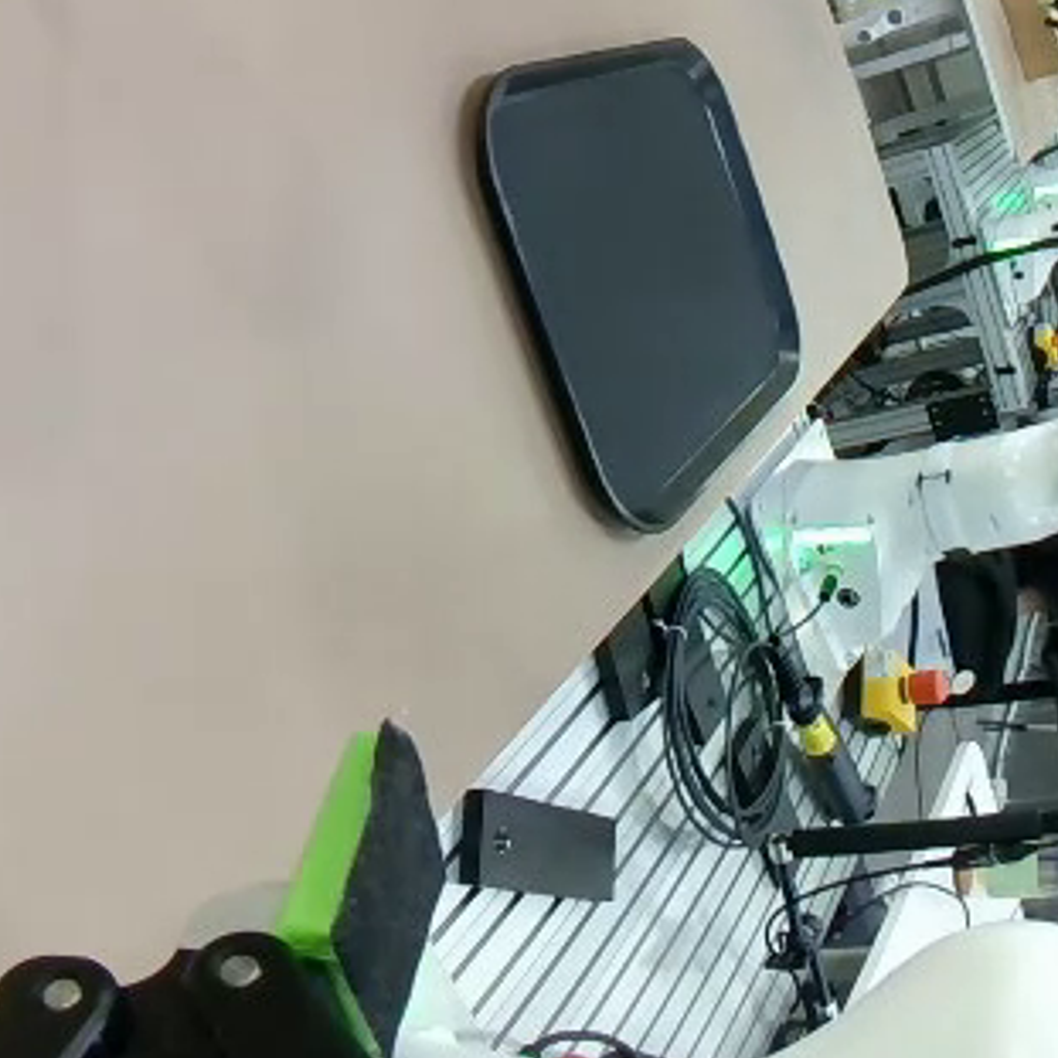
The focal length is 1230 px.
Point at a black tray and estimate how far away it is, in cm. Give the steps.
Pixel: (620, 182)
Opposite edges: (577, 58), (714, 468)
Size in the image = sqrt((714 - 577)^2 + (468 - 58)^2) = 432 px
Real size: about 26.3 cm
Distance = focal length * real size / size in the image = 1230 * 26.3 / 432 = 74.9 cm
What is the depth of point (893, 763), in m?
1.325
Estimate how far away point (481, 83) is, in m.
0.626
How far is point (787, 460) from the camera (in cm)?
125.0
